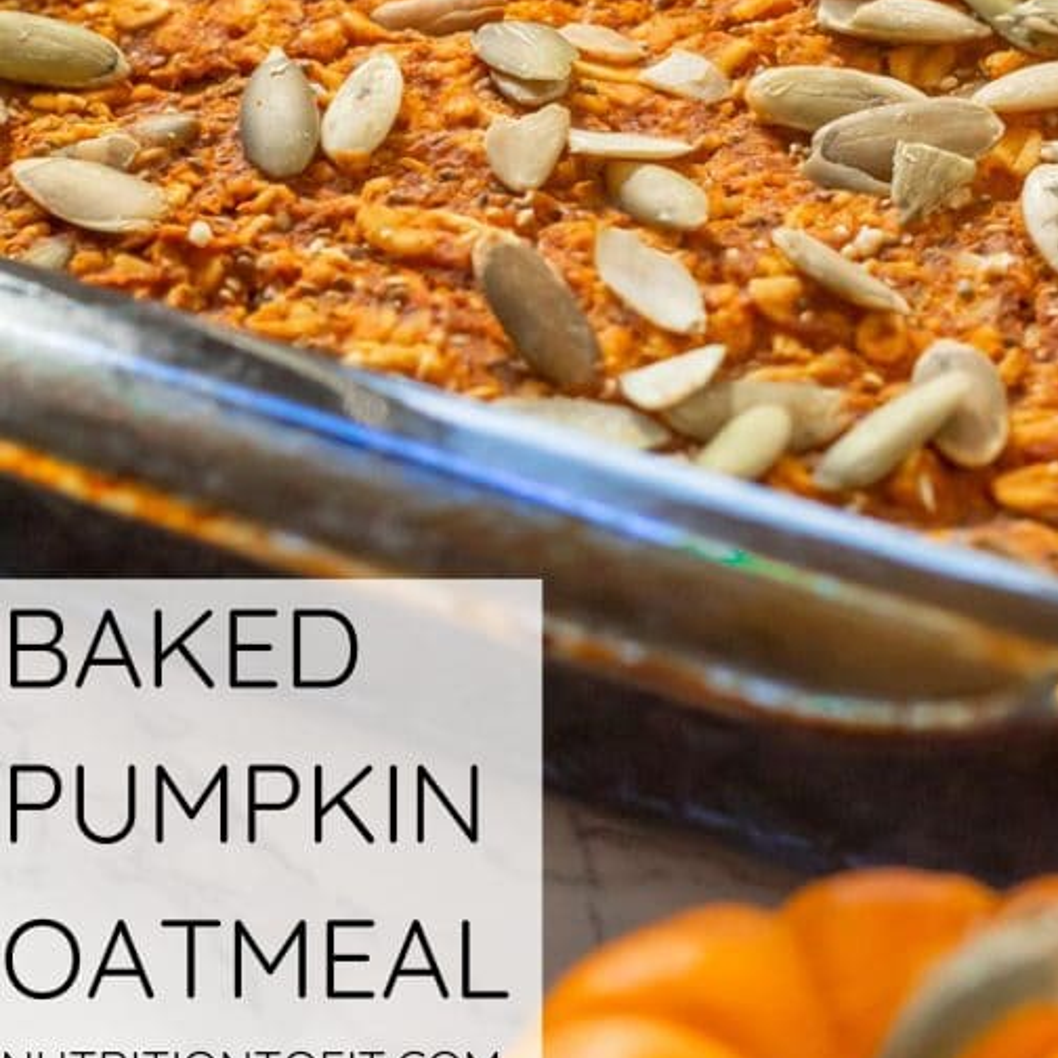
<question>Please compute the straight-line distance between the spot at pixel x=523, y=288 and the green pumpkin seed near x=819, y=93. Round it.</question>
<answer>around 3 centimetres</answer>
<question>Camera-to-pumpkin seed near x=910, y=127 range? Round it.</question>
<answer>around 24 centimetres</answer>
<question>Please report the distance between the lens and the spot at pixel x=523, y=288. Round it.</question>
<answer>around 23 centimetres</answer>
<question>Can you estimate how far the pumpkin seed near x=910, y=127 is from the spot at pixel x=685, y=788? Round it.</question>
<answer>around 6 centimetres</answer>
